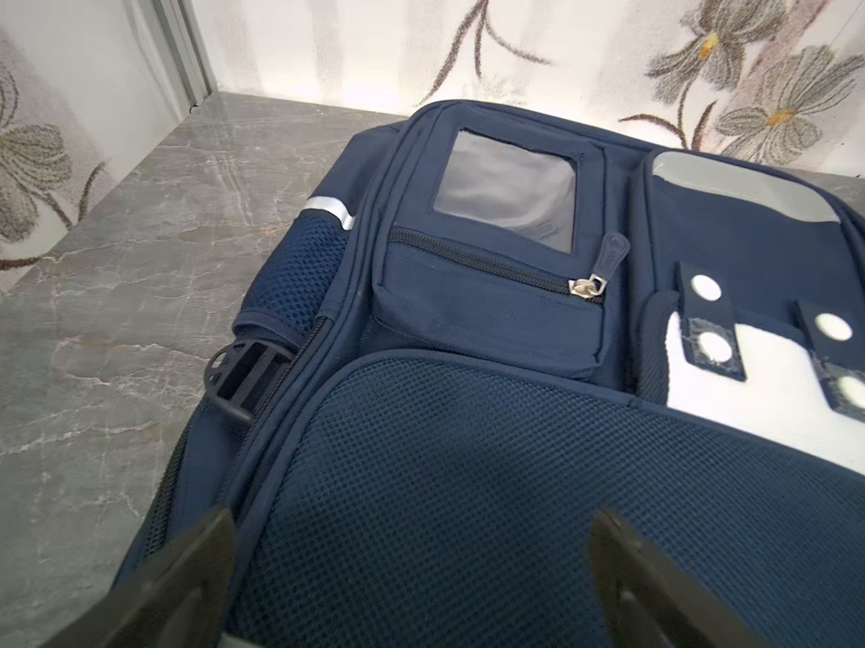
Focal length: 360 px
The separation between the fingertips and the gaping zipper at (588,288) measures 0.144 m.
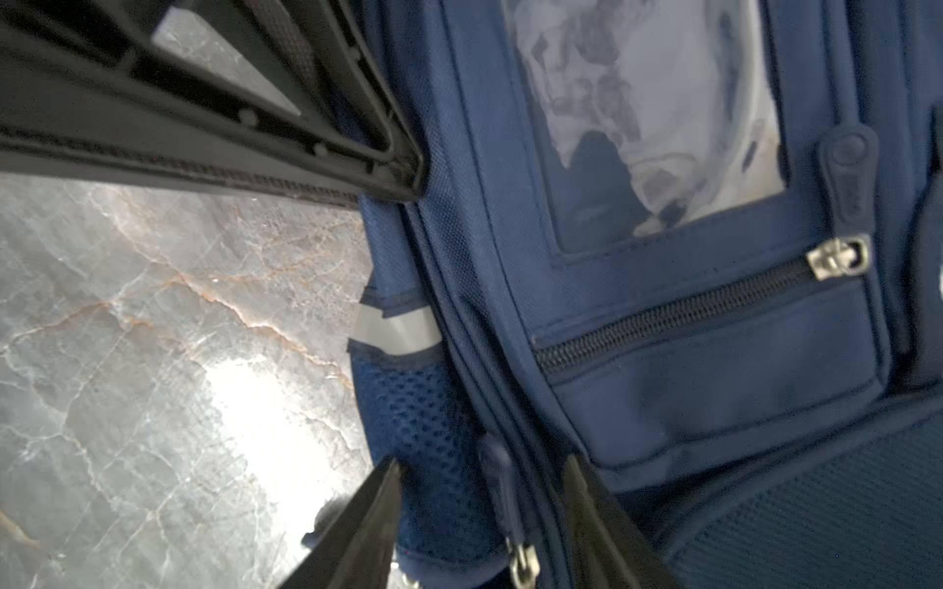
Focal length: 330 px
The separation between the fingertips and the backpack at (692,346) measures 0.081 m.
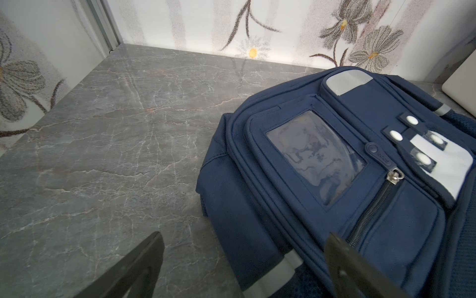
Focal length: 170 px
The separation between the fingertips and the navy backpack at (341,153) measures 0.129 m.
